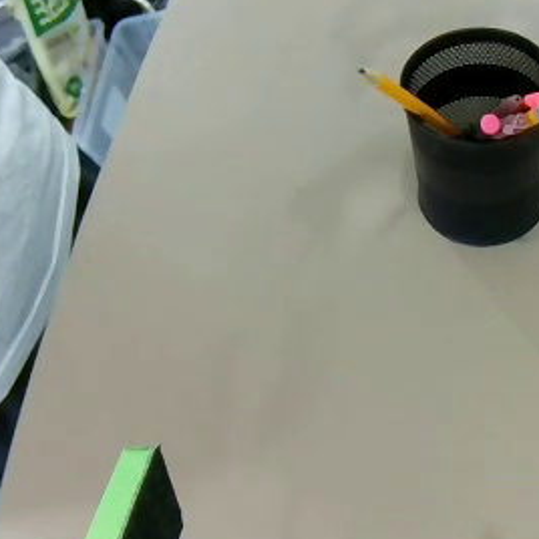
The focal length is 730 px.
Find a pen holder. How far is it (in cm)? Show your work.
Pixel: (483, 190)
Edges: (478, 29), (478, 244)
Size in pixels = 244 - 29 = 215 px
Real size ≈ 12.5 cm
Depth = focal length × real size / size in pixels = 730 × 12.5 / 215 = 42.4 cm
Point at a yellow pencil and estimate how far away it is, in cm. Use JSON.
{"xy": [429, 115], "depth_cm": 35.9}
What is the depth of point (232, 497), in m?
0.381
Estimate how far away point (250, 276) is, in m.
0.451
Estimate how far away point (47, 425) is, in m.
0.421
